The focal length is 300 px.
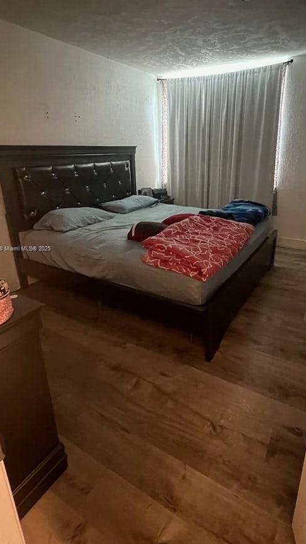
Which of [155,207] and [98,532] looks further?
[155,207]

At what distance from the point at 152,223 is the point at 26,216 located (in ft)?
4.44

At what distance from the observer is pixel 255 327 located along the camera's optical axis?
2.49m

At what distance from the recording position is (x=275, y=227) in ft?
14.3

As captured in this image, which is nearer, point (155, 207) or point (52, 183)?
point (52, 183)

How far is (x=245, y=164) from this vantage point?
4233 mm

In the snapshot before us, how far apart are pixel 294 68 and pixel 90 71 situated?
2.63 meters

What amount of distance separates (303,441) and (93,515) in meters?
1.05

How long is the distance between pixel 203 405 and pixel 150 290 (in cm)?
82

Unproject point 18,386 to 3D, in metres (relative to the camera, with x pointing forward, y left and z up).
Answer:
(1.21, 0.51, -0.43)

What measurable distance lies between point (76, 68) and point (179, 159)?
6.79 ft

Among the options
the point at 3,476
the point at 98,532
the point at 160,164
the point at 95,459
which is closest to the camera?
the point at 3,476

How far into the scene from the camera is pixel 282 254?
13.3 feet

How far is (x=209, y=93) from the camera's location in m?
4.19

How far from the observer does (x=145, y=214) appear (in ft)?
11.8

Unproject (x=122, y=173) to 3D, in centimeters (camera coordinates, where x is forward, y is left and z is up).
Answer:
(410, 42, 141)

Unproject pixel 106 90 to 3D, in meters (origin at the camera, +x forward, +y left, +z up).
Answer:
(3.73, 0.60, 2.38)

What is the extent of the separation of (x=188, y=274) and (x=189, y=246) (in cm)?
29

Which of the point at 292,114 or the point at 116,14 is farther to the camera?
the point at 292,114

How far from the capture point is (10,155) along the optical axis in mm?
2777

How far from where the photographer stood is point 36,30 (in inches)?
108

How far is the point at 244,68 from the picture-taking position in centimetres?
392

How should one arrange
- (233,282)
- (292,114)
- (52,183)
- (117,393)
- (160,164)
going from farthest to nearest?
(160,164), (292,114), (52,183), (233,282), (117,393)
